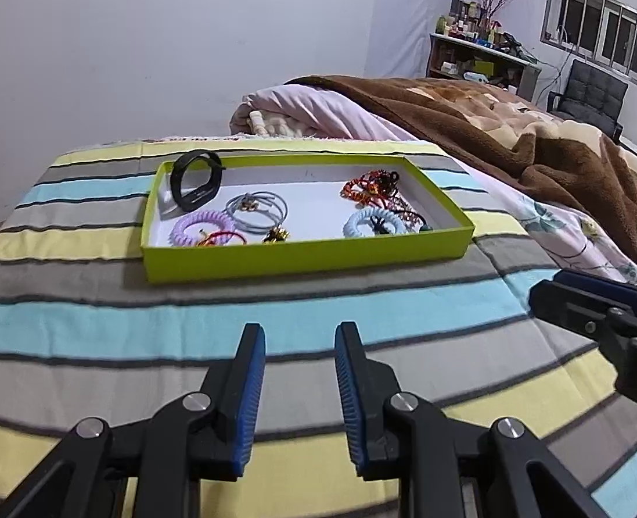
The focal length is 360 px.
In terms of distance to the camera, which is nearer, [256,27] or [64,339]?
[64,339]

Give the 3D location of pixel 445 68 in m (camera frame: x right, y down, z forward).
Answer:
(0.901, -1.305, 2.118)

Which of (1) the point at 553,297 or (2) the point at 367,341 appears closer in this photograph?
(1) the point at 553,297

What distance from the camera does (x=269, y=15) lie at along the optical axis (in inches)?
48.88

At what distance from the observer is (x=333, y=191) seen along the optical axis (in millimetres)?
383

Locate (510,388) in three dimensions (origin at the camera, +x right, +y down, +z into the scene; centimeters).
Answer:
(13.4, 9.1, 21.2)

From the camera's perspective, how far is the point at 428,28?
1993 mm

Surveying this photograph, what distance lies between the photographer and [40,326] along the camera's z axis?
0.634ft

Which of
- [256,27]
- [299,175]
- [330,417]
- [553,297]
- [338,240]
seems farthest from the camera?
[256,27]

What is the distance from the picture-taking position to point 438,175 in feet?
1.48

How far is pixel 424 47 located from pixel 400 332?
8.099 ft

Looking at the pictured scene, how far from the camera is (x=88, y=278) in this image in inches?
9.37

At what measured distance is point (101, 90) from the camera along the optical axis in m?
0.97

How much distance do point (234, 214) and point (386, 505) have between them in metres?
0.27

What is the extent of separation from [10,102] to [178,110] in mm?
670

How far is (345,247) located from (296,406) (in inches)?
4.92

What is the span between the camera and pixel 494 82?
2.05m
